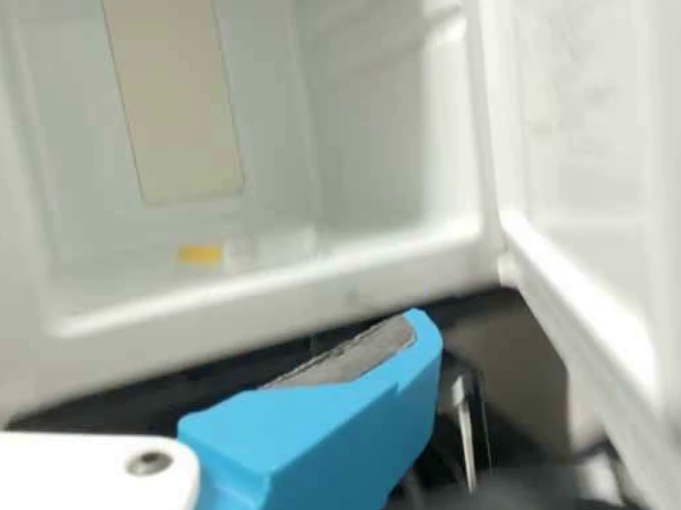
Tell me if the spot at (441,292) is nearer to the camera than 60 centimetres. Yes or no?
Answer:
yes
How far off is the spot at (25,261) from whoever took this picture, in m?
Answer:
The camera is 0.302 metres from the spot at (25,261).
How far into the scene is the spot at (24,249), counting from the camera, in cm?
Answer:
Somewhere near 30.1 centimetres.
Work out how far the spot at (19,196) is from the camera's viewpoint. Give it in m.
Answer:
Maybe 0.296 metres.
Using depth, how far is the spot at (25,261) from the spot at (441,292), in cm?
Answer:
Roughly 24.3 centimetres in a straight line.
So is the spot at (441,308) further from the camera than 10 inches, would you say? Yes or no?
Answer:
yes
